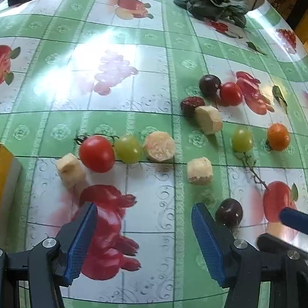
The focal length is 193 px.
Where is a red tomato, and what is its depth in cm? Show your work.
Position in the image: (97, 152)
Edges: (86, 138), (108, 170)
Apparent size = sqrt((108 - 86)^2 + (170 - 138)^2) = 39 px
Physical size ≈ 3.5 cm
Depth = focal length * physical size / apparent size = 193 * 3.5 / 39 = 17.3 cm
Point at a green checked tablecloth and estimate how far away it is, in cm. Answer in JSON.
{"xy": [47, 206], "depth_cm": 16.2}
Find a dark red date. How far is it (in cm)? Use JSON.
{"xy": [190, 103], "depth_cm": 20.1}
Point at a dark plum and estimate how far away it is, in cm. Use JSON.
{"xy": [229, 213], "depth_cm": 15.6}
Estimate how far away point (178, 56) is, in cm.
25.9
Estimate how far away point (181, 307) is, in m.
0.138
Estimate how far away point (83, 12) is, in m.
0.260
